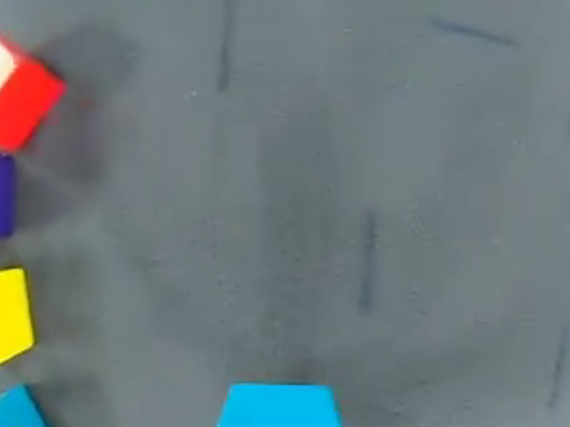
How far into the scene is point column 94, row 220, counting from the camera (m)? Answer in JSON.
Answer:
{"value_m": 0.127}
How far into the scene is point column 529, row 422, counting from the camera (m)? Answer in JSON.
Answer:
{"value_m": 0.120}
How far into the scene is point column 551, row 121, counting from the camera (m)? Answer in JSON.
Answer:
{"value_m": 0.125}
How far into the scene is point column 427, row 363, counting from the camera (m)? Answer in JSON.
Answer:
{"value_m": 0.123}
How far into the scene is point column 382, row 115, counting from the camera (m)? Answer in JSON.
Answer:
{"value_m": 0.126}
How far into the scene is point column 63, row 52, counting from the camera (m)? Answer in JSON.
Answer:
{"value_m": 0.130}
